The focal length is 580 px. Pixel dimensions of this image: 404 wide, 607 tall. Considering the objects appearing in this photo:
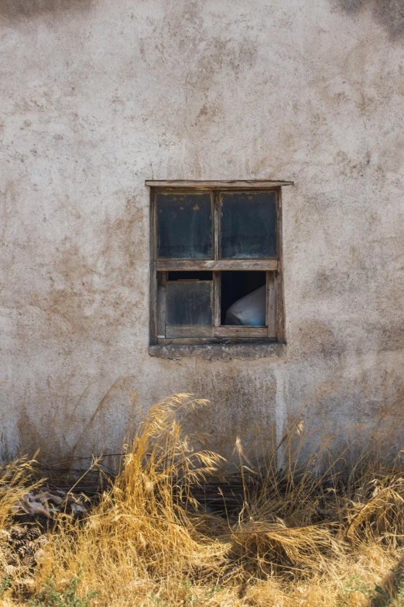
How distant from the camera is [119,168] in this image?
13.2ft

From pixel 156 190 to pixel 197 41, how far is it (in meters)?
1.05

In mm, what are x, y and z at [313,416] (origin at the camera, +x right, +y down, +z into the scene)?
(789, 797, 4098)

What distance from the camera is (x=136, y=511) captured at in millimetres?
3410

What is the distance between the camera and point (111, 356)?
405 cm

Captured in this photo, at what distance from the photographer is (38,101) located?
4.01 meters

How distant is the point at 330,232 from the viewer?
4.09 meters

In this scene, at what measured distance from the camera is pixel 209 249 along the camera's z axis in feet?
13.9

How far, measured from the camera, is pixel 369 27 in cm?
405

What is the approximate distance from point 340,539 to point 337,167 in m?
2.44

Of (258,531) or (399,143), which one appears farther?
(399,143)

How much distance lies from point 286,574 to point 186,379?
1402 mm

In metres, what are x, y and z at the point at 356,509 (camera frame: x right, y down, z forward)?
(0.94, 1.25, 3.54)

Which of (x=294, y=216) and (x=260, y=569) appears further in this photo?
(x=294, y=216)

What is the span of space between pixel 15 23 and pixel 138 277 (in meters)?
1.94

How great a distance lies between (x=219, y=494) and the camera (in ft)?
12.8

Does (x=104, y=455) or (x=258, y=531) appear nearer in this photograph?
(x=258, y=531)

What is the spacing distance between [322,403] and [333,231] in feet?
3.98

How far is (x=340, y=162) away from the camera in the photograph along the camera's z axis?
409 cm

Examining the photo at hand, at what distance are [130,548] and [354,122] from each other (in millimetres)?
3137

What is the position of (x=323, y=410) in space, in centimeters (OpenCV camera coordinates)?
(86, 75, 409)
